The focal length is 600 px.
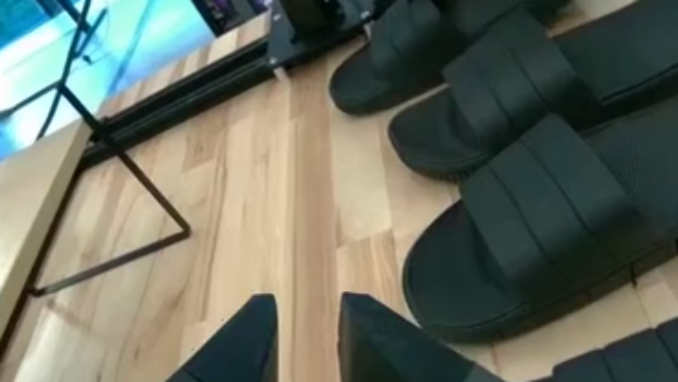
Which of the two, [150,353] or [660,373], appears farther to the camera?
[150,353]

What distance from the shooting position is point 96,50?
3.742 meters

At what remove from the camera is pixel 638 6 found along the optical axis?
43.8cm

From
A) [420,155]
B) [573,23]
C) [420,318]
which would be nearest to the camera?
[420,318]

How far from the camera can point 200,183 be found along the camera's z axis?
60.1cm

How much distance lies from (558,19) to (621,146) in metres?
0.197

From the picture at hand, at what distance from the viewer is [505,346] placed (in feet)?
1.086

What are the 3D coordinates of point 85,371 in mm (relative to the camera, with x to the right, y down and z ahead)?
(-211, 151, 470)

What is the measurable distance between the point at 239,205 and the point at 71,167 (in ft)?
0.531

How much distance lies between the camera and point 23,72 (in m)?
4.312

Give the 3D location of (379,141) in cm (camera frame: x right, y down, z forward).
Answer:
(3.2, -4.1, 51.3)

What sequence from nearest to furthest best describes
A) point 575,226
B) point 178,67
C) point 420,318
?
1. point 575,226
2. point 420,318
3. point 178,67

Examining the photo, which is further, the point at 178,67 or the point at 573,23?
the point at 178,67

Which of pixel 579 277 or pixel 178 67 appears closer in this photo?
pixel 579 277

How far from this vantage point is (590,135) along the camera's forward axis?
37.8 cm

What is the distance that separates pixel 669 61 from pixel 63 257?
57.6 cm

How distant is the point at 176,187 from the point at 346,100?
8.10 inches

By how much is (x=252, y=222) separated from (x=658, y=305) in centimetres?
30.8

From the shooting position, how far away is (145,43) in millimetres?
3360

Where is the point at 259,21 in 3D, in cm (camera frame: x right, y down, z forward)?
(-10.9, -22.8, 80.7)

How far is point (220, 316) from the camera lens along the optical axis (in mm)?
445

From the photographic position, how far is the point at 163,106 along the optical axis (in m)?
0.752

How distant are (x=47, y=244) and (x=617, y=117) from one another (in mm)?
594
